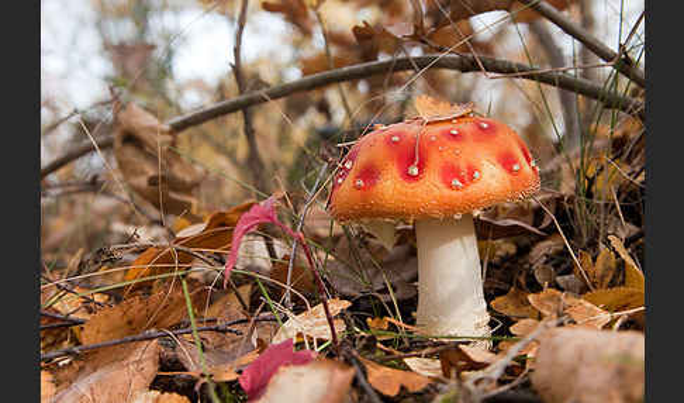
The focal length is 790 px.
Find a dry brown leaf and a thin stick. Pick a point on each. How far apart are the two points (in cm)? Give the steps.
Dry brown leaf: pixel (189, 240), depth ≈ 47.6 cm
Thin stick: pixel (383, 68), depth ≈ 53.9 cm
Difference in the image plane ≈ 16.6 cm
Depth difference = 53.9 - 47.6 = 6.3 cm
Distance = sqrt(difference in the image plane^2 + depth difference^2) = sqrt(16.6^2 + 6.3^2) = 17.8 cm
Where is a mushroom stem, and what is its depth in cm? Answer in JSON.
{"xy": [449, 278], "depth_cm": 43.3}
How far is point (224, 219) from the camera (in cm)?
49.2
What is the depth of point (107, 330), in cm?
39.0
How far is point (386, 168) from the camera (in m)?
0.394
